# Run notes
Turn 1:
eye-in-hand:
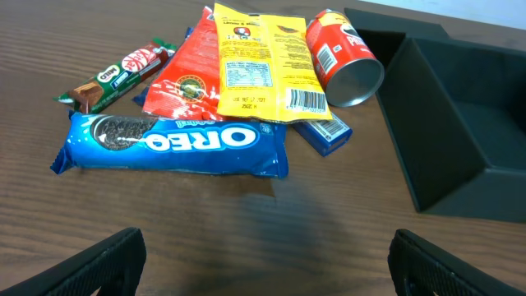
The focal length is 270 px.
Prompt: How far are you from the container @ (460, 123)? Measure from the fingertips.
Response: 20.2 cm

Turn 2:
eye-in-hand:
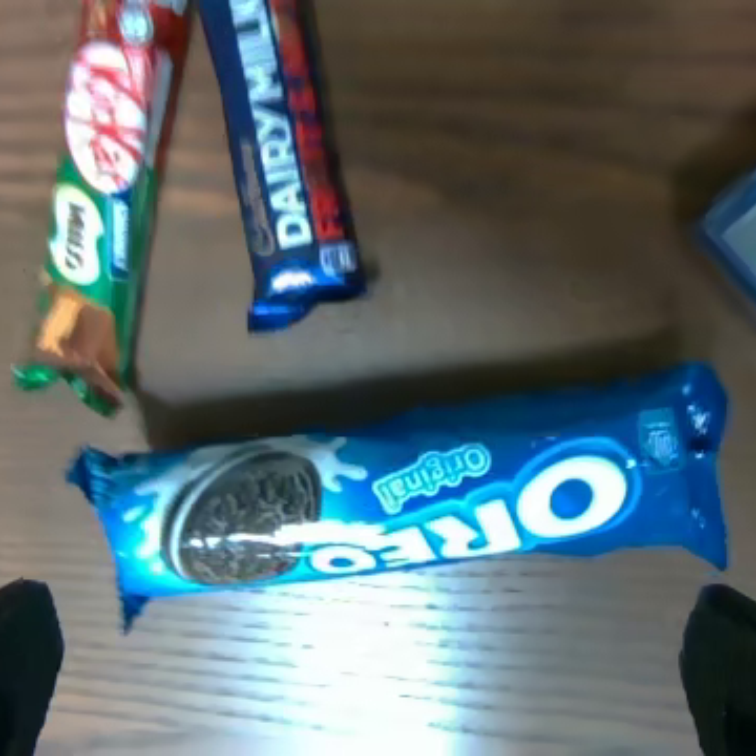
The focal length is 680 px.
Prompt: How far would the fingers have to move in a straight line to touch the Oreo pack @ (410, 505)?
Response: 8.8 cm

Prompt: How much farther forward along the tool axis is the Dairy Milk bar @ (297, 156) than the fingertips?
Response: 13.5 cm

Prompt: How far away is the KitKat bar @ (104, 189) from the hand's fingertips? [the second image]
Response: 16.0 cm

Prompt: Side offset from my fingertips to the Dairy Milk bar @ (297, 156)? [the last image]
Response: 1.9 cm left

